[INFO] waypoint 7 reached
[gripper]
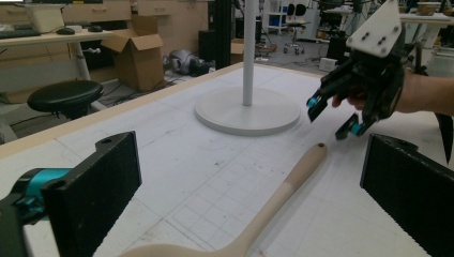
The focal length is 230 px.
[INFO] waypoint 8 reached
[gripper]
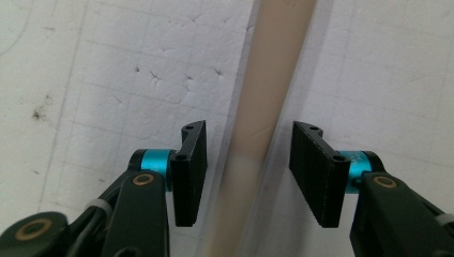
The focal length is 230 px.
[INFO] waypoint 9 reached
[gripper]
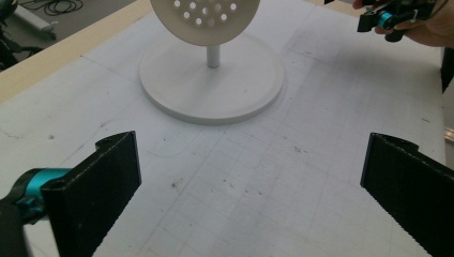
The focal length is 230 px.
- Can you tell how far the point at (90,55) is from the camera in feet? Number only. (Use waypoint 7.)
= 7.6
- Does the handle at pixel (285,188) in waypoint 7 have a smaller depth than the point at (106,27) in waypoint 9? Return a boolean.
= True
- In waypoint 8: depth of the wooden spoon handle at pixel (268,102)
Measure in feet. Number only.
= 0.3
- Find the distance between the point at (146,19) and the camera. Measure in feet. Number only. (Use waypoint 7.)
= 7.5
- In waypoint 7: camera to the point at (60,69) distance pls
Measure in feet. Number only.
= 6.0
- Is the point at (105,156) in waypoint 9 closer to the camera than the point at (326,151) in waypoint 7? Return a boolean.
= True
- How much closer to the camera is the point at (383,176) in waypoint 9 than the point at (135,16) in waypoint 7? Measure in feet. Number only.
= 7.5
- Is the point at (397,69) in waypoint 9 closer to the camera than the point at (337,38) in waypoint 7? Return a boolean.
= True
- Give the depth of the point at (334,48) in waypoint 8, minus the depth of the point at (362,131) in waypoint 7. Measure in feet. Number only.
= -0.7
